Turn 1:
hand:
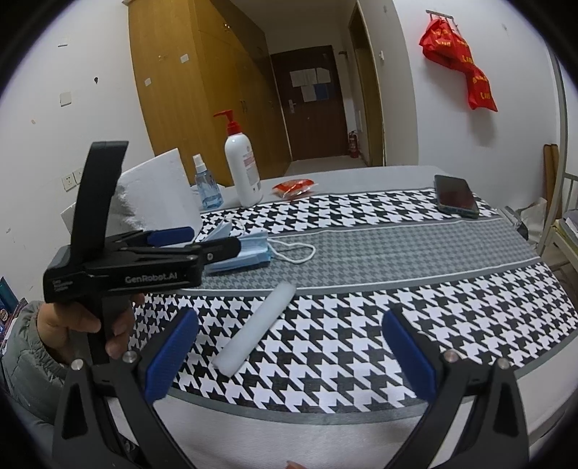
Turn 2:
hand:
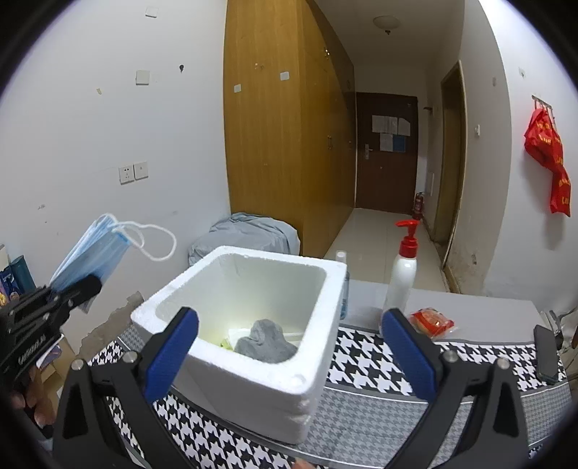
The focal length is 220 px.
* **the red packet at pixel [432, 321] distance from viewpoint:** 32.2cm
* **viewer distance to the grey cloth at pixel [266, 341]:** 25.9cm
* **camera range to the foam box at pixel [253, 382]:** 12.3cm
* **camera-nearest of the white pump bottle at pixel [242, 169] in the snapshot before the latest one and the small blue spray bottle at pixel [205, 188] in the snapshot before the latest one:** the white pump bottle
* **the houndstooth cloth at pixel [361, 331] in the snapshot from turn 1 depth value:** 17.1cm
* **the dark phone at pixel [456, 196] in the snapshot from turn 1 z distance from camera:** 29.8cm
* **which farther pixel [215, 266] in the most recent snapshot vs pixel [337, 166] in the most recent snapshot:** pixel [337, 166] in the most recent snapshot
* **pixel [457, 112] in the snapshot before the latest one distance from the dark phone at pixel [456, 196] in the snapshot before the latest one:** 116.0cm
